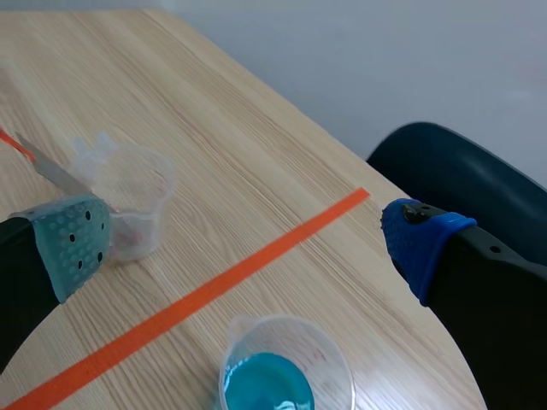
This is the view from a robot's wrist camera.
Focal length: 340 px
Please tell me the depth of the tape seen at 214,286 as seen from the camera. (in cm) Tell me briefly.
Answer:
Roughly 34.8cm from the viewpoint.
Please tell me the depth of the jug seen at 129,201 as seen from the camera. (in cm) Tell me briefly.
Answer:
Roughly 39.0cm from the viewpoint.
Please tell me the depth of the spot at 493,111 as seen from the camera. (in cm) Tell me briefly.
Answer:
Roughly 115.8cm from the viewpoint.
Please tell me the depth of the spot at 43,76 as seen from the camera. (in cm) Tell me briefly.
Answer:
Roughly 50.1cm from the viewpoint.
